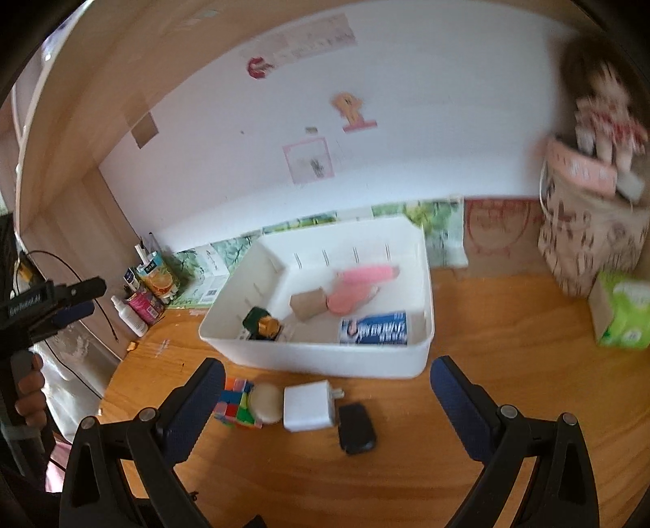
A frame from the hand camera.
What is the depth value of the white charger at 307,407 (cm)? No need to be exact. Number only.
26
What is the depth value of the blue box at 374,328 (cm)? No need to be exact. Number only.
28
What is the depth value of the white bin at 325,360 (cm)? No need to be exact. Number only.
27
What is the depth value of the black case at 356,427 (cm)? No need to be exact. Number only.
23
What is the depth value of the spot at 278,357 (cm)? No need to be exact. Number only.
30
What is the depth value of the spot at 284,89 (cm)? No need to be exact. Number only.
28
